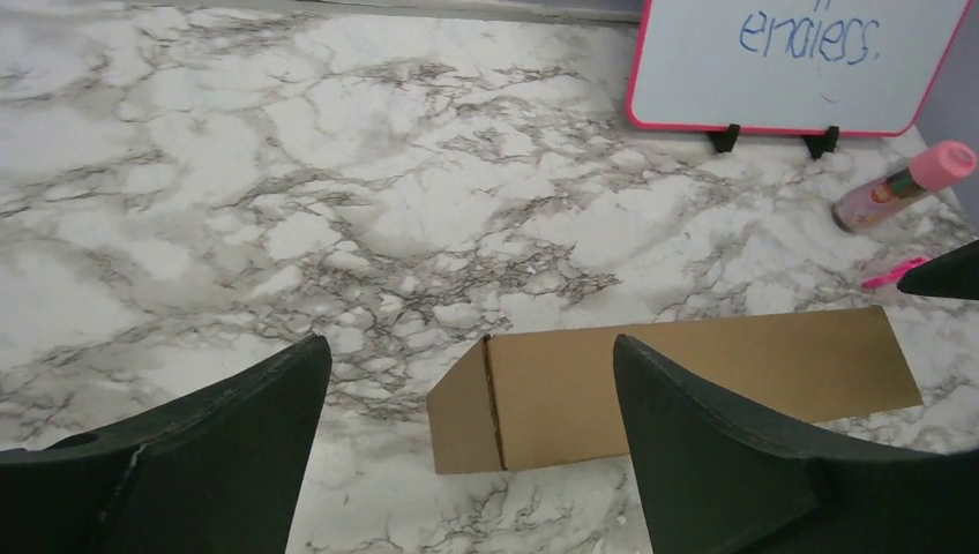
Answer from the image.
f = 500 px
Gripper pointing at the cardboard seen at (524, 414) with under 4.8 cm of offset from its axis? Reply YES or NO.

NO.

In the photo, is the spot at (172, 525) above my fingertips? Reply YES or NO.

NO.

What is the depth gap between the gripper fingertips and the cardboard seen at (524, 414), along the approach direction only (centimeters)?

1.7 cm.

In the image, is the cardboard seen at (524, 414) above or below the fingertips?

Below.

